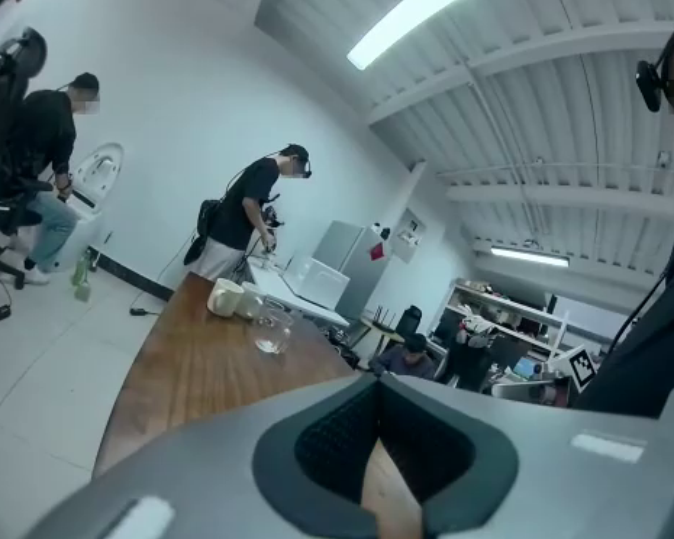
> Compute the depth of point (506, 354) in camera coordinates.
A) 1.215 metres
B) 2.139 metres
B) 2.139 metres
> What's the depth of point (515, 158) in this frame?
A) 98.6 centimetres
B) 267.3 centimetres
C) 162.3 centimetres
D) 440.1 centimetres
C) 162.3 centimetres
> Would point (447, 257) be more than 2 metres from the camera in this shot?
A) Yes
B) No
A) Yes
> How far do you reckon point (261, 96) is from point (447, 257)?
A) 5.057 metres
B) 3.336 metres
B) 3.336 metres
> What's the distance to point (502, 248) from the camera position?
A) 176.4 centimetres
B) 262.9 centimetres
B) 262.9 centimetres
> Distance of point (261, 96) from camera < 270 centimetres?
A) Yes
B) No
A) Yes
